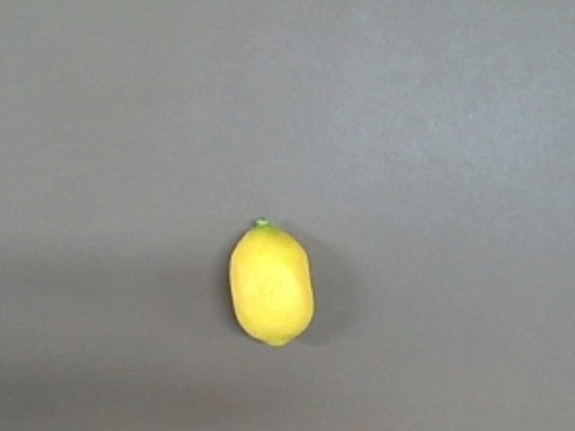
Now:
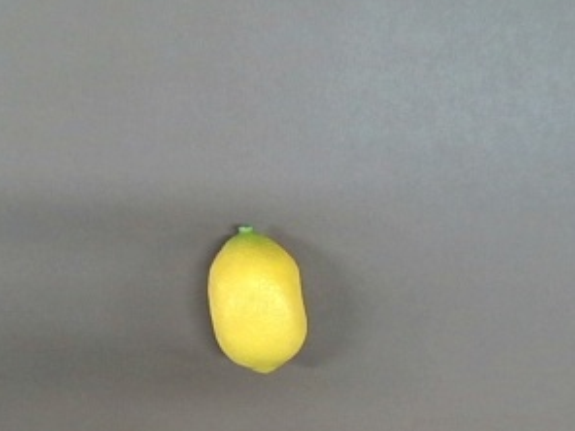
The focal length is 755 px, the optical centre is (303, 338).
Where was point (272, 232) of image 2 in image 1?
[285, 225]
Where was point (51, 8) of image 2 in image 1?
[101, 35]
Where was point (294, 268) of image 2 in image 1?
[303, 255]
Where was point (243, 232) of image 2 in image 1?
[261, 224]
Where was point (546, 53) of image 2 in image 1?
[518, 77]
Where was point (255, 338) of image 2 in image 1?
[269, 313]
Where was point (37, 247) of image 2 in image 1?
[81, 238]
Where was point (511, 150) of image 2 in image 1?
[489, 158]
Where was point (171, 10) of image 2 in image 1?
[203, 38]
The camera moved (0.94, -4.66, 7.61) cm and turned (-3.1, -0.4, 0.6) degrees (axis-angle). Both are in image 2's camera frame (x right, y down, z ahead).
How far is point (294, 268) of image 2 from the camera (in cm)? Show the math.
In image 1: (303, 255)
Lens distortion: small
Without the rotation = (303, 255) rotated by (3.1, 0.4, -0.6) degrees = (307, 213)
Parallax in y = 213 - 268 = -55 px
Pixels from centre = 213 - 338 = -125 px
Depth = (focal length × move down - pixels from centre × move ahead) / parallax = (755 × (-4.66) - (-125) × 7.61) / (-55) = (-3518.3 - (-951.25)) / (-55) = -2567.05 / (-55) = 46.7 cm
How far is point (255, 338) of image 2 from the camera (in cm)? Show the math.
In image 1: (269, 313)
Lens distortion: small
Without the rotation = (269, 313) rotated by (3.1, 0.4, -0.6) degrees = (274, 272)
Parallax in y = 272 - 338 = -66 px
Pixels from centre = 272 - 338 = -66 px
Depth = (focal length × move down - pixels from centre × move ahead) / parallax = (755 × (-4.66) - (-66) × 7.61) / (-66) = (-3518.3 - (-502.26)) / (-66) = -3016.04 / (-66) = 45.7 cm
